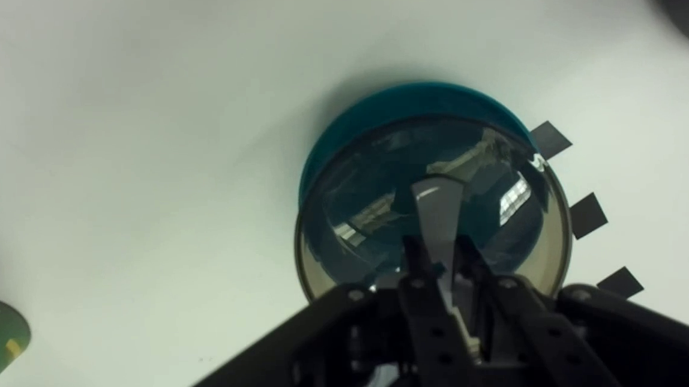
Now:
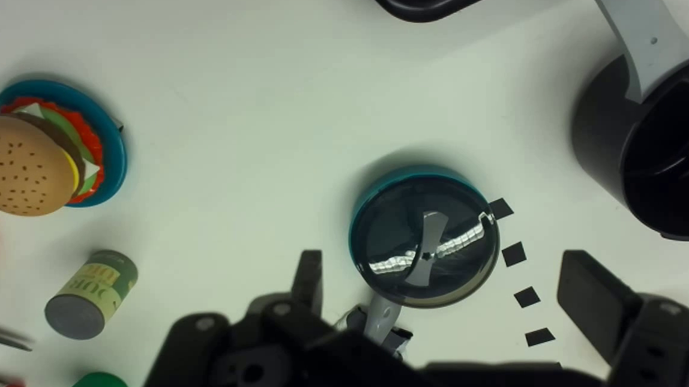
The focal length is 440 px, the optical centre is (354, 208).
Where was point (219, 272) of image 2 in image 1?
[139, 310]
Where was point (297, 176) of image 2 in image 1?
[213, 140]
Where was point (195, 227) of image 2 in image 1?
[87, 246]
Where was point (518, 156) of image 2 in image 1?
[570, 45]
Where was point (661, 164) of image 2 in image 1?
out of view
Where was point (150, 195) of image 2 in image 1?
[10, 205]
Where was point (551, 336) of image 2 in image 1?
hidden
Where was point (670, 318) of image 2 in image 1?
on the gripper
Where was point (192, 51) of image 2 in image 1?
out of view
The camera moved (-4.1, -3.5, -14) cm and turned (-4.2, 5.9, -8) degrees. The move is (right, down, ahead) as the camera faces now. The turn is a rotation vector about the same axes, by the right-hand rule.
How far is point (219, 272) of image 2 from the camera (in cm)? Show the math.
In image 1: (139, 310)
Lens distortion: small
Without the rotation = (139, 310) rotated by (4.2, -5.9, 8) degrees = (72, 246)
Parallax in x = 72 - 219 = -147 px
Pixels from centre = 72 - 354 = -282 px
Depth = (focal length · move right - pixels from centre · move ahead) / parallax = (440 · (-4.1) - (-282) · (-14)) / (-147) = (-1804 - 3948) / (-147) = -5752 / (-147) = 39.1 cm
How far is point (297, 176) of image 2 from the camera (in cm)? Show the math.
In image 1: (213, 140)
Lens distortion: small
Without the rotation = (213, 140) rotated by (4.2, -5.9, 8) degrees = (172, 80)
Parallax in x = 172 - 297 = -125 px
Pixels from centre = 172 - 354 = -182 px
Depth = (focal length · move right - pixels from centre · move ahead) / parallax = (440 · (-4.1) - (-182) · (-14)) / (-125) = (-1804 - 2548) / (-125) = -4352 / (-125) = 34.8 cm
